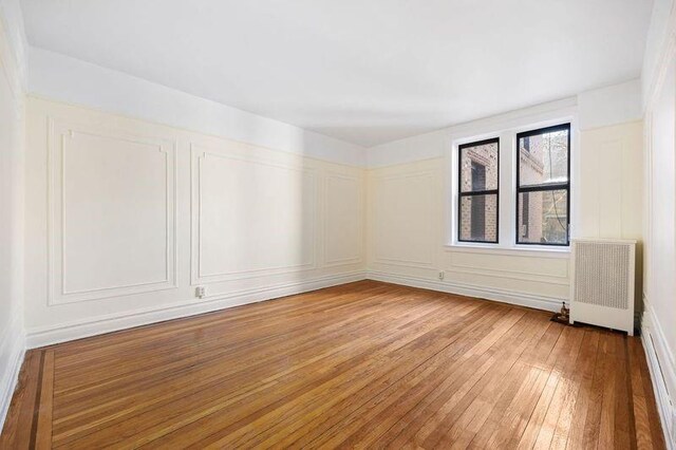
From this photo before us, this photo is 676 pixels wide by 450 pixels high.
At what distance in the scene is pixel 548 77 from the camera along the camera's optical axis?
10.6 ft

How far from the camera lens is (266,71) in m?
3.08

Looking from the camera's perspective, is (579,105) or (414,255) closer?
(579,105)

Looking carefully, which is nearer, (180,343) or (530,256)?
(180,343)

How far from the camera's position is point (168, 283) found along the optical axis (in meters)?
3.46

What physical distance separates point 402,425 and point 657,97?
2.90 meters

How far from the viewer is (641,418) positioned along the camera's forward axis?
173 cm

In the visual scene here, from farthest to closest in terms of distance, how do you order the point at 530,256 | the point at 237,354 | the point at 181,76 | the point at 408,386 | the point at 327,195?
the point at 327,195 > the point at 530,256 > the point at 181,76 > the point at 237,354 > the point at 408,386

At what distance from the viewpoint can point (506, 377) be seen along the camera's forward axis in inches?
86.0

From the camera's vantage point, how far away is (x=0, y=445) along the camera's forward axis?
1.52 metres

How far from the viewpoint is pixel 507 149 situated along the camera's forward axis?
14.1ft

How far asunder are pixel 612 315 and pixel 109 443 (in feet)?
13.6

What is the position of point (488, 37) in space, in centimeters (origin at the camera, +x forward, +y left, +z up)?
(250, -120, 150)

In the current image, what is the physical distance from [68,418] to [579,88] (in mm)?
5201

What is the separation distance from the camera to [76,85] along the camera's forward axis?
2.89 meters

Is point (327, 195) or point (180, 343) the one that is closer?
point (180, 343)

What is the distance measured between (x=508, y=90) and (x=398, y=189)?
2.35m

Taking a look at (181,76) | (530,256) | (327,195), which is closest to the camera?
(181,76)

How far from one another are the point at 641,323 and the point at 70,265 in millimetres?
5341

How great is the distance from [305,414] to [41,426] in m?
1.39

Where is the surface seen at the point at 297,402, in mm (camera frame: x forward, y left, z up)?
(1861, 242, -1061)

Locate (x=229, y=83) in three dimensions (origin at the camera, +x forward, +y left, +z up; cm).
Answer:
(335, 116, 151)

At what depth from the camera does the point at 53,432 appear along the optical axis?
5.26ft
